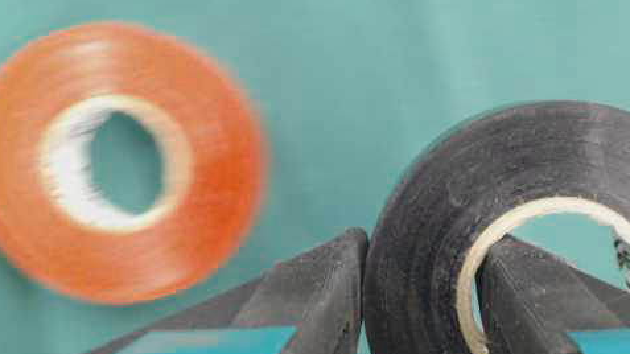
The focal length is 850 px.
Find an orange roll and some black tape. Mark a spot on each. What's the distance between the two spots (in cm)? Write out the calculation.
Orange roll: pixel (118, 161), depth ≈ 24.3 cm
Black tape: pixel (583, 152), depth ≈ 14.7 cm
Difference across the image ≈ 11.2 cm
Depth difference = 24.3 - 14.7 = 9.6 cm
Straight-line distance = sqrt(difference across the image^2 + depth difference^2) = sqrt(11.2^2 + 9.6^2) = 14.8 cm
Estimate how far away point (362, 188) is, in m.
0.245
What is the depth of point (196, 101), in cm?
22.4
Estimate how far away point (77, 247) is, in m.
0.227
